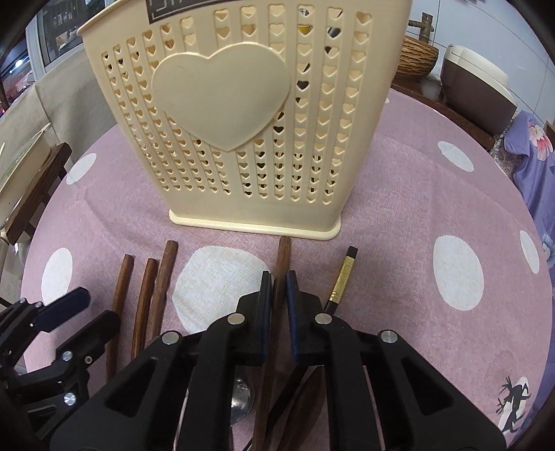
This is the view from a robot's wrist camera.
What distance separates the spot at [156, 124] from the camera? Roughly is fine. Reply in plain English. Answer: Looking through the camera, the spot at [156, 124] is about 82 mm away.
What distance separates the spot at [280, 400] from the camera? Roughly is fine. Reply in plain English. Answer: Looking through the camera, the spot at [280, 400] is about 85 mm away.
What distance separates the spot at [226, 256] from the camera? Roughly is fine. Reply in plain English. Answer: Looking through the camera, the spot at [226, 256] is about 137 mm away.
